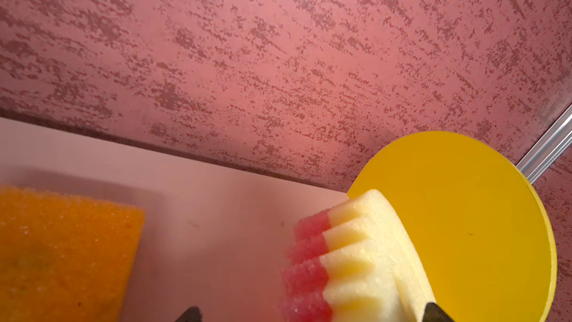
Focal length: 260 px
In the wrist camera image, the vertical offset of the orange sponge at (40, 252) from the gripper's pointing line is 2cm up.
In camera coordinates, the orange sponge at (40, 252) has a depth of 10cm.
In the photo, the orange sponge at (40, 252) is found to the left of the gripper.
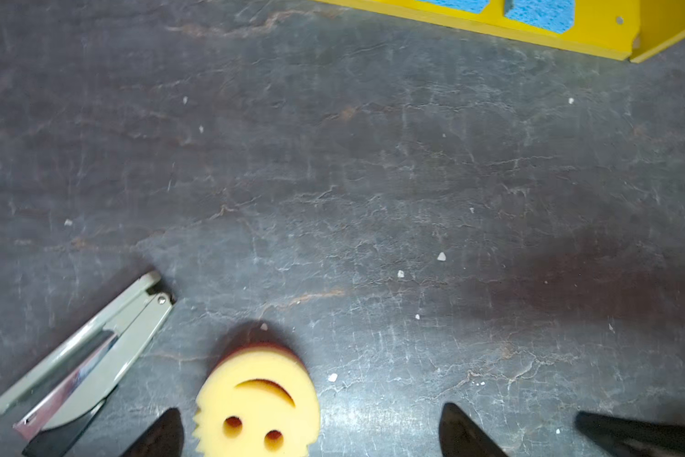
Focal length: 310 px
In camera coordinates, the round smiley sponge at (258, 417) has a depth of 24cm.
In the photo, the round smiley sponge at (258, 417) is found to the left of the gripper.
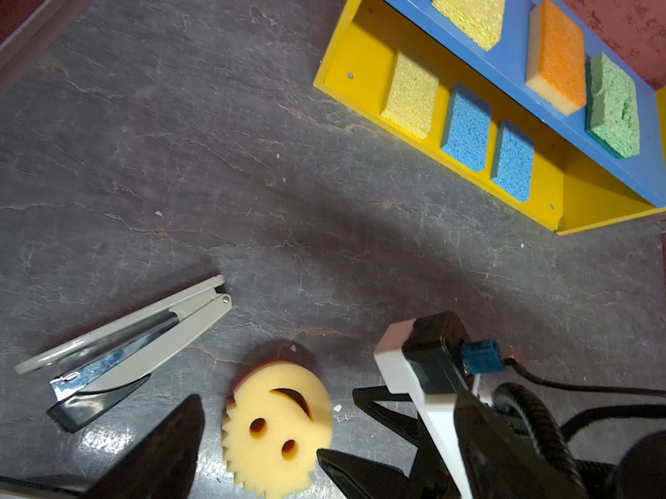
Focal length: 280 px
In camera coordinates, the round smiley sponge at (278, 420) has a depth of 25cm.
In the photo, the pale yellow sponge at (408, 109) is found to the right of the gripper.
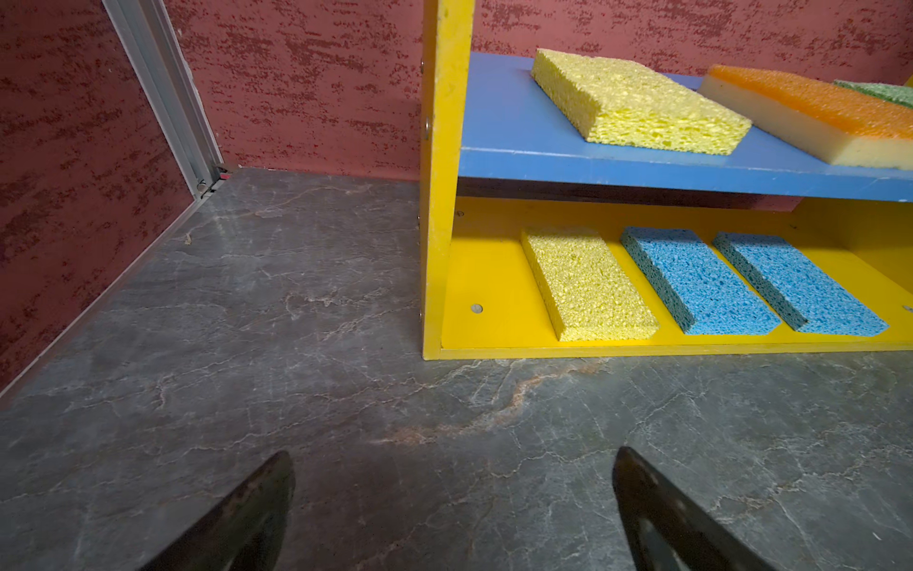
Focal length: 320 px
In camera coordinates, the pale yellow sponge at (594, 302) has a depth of 25cm.
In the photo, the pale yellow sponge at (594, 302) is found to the right of the gripper.
